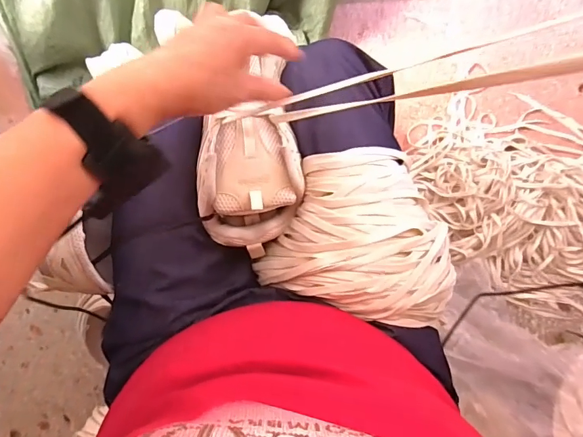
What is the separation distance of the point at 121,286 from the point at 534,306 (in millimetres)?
828

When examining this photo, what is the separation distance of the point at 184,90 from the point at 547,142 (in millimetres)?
873

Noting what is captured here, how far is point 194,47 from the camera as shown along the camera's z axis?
268 millimetres

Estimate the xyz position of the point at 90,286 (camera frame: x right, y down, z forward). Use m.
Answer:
(-0.207, 0.070, 0.416)

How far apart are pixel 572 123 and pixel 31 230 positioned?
1.018 metres

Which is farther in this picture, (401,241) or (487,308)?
(487,308)

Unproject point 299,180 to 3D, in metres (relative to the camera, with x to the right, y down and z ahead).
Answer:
(0.007, -0.037, 0.399)

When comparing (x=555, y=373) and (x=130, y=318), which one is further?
(x=555, y=373)

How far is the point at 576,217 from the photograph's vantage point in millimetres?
857

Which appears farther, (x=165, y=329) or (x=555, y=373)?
(x=555, y=373)

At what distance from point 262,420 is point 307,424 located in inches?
0.89

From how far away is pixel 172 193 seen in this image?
1.304 feet

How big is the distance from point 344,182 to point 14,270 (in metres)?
0.272

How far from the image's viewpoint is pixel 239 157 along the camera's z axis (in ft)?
1.294

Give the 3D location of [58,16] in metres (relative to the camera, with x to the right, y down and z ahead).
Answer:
(-0.431, -0.375, 0.747)

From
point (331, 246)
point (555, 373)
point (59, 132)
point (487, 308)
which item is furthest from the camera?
point (487, 308)

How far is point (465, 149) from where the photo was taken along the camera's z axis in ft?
2.803

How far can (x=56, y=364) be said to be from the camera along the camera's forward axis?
0.915m

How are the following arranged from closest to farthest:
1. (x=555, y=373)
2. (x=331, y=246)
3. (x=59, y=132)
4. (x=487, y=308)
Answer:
1. (x=59, y=132)
2. (x=331, y=246)
3. (x=555, y=373)
4. (x=487, y=308)

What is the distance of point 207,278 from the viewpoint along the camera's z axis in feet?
1.412

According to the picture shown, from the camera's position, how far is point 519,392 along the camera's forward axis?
2.453 feet

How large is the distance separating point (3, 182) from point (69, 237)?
0.576 ft

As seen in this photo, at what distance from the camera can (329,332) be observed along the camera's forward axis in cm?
34.8
